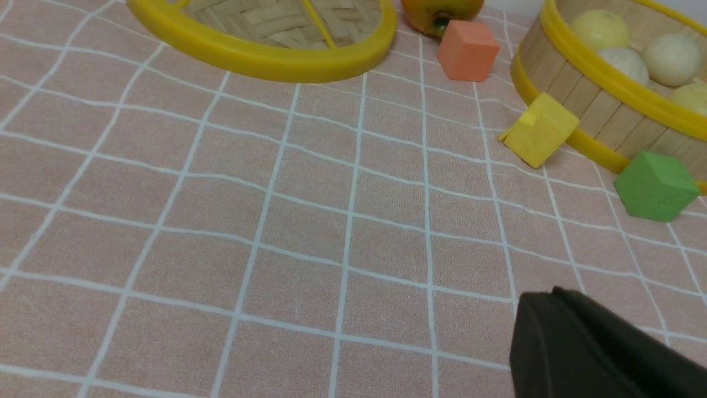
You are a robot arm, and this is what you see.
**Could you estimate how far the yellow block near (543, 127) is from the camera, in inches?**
roughly 13.9 in

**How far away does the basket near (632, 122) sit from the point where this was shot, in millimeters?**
roughly 373 mm

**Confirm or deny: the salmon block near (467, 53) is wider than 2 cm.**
yes

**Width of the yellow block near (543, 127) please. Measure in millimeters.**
roughly 47 mm

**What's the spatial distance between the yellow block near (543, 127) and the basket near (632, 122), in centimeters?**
roughly 7.6 cm

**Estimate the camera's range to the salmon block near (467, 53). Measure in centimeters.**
roughly 40.6 cm

